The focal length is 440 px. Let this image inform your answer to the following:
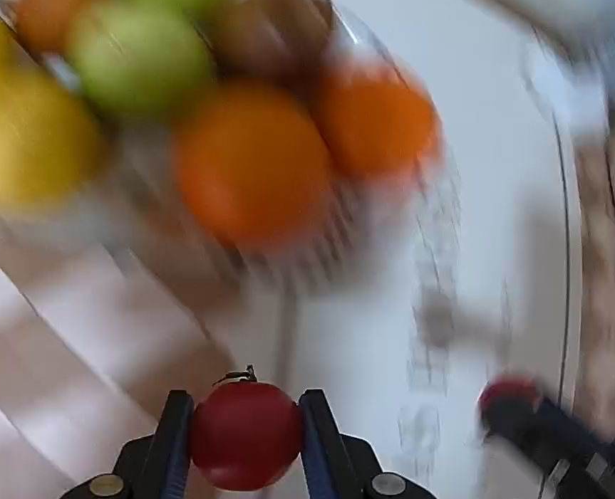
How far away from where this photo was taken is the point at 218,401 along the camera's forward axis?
10.8cm

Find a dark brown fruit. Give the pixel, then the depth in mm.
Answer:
(275, 33), 165 mm

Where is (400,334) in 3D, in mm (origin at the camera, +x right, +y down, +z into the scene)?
(51, 45, 229)

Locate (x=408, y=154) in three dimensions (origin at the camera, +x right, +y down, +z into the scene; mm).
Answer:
(44, -41, 182)

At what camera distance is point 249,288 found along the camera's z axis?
0.203 metres

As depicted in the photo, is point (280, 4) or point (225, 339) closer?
point (280, 4)

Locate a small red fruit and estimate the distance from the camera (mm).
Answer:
(244, 437), 102 mm

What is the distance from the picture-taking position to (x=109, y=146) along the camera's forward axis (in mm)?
181

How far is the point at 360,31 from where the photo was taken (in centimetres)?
25.3

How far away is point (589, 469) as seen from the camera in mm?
108

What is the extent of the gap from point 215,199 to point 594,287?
12.47 inches

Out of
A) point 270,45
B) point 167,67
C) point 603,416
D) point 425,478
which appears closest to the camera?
point 167,67

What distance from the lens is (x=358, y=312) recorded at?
222 mm

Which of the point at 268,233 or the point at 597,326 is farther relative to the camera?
the point at 597,326

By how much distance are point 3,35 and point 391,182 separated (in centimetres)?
17.4

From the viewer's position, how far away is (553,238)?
292mm

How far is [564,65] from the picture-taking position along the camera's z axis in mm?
332

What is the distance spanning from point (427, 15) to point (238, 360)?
27.1 centimetres

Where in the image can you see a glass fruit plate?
(68, 224)

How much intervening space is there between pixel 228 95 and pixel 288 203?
49mm
